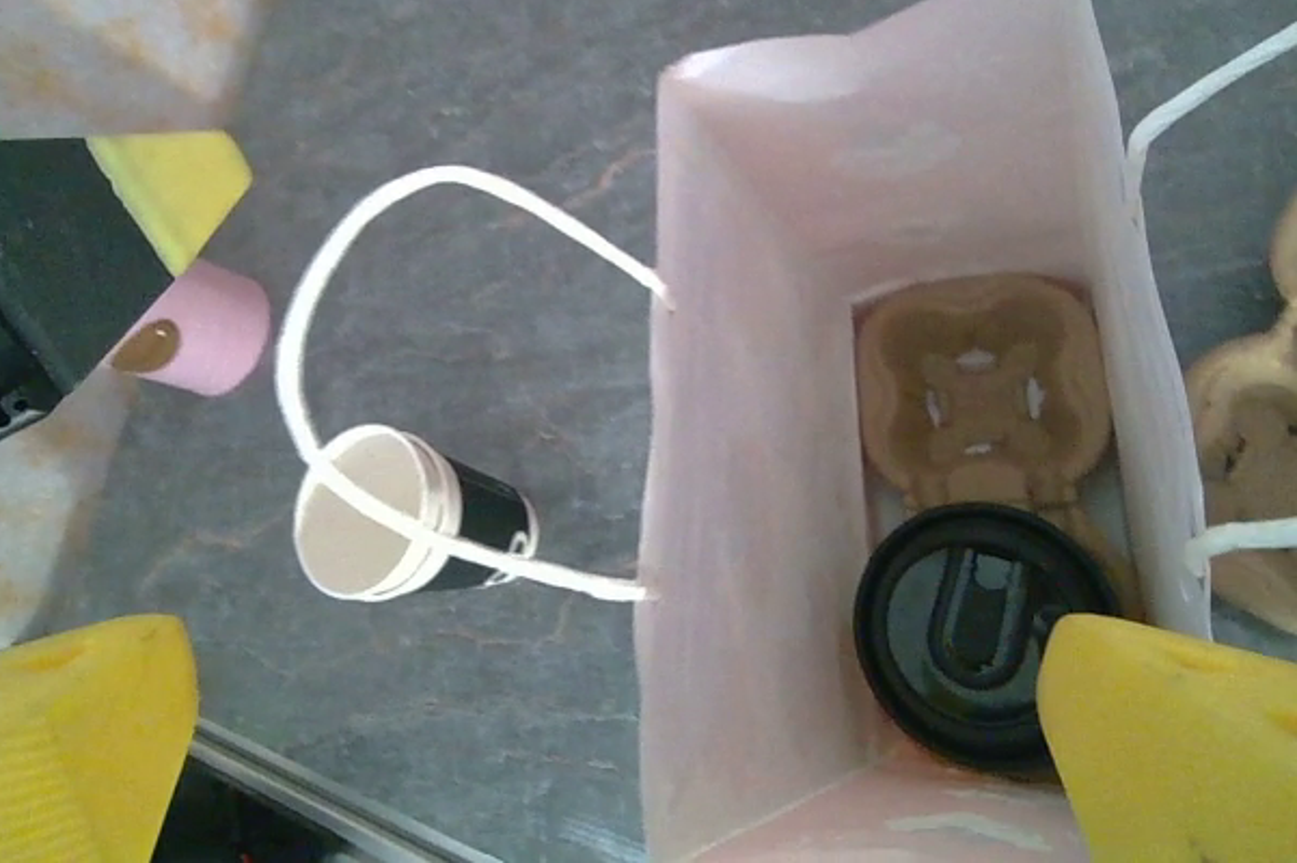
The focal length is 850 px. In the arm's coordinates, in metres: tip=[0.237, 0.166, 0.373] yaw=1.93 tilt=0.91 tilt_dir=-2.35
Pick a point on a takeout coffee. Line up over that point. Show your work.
Takeout coffee: at (989, 637)
Where the gripper would land: (936, 644)
Offset right in the image ≈ 0.017 m
Offset up in the image ≈ 0.002 m
Image right, in the arm's axes = (cos(yaw), sin(yaw)) = (cos(1.93), sin(1.93)) = (-0.352, 0.936)
Image up, in the arm's axes = (-sin(yaw), cos(yaw)) = (-0.936, -0.352)
Move = offset right × image right + offset up × image up = 0.017 × (-0.352, 0.936) + 0.002 × (-0.936, -0.352) = (-0.008, 0.015) m
New position = tip + move = (0.237, 0.166) + (-0.008, 0.015) = (0.229, 0.181) m
Distance to move = √((-0.008)² + 0.015²) = 0.017 m
Lined up before the move (within 0.02 m)? 0.017 < 0.02, so yes
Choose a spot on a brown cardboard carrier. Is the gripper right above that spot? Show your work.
Brown cardboard carrier: at (974, 378)
Where the gripper would land: (936, 644)
Offset right in the image ≈ 0.016 m
Offset up in the image ≈ 0.125 m
Image right, in the arm's axes = (cos(yaw), sin(yaw)) = (cos(1.93), sin(1.93)) = (-0.352, 0.936)
Image up, in the arm's axes = (-sin(yaw), cos(yaw)) = (-0.936, -0.352)
Move = offset right × image right + offset up × image up = 0.016 × (-0.352, 0.936) + 0.125 × (-0.936, -0.352) = (-0.123, -0.029) m
New position = tip + move = (0.237, 0.166) + (-0.123, -0.029) = (0.114, 0.137) m
Distance to move = √((-0.123)² + (-0.029)²) = 0.126 m
Lined up (within 0.02 m)? 0.126 ≥ 0.02, so no
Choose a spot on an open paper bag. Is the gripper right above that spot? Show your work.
Open paper bag: at (782, 540)
Where the gripper would land: (936, 644)
Offset right in the image ≈ -0.044 m
Offset up in the image ≈ 0.035 m
Image right, in the arm's axes = (cos(yaw), sin(yaw)) = (cos(1.93), sin(1.93)) = (-0.352, 0.936)
Image up, in the arm's axes = (-sin(yaw), cos(yaw)) = (-0.936, -0.352)
Move = offset right × image right + offset up × image up = -0.044 × (-0.352, 0.936) + 0.035 × (-0.936, -0.352) = (-0.017, -0.054) m
New position = tip + move = (0.237, 0.166) + (-0.017, -0.054) = (0.220, 0.112) m
Distance to move = √((-0.017)² + (-0.054)²) = 0.057 m
Lined up (within 0.02 m)? 0.057 ≥ 0.02, so no
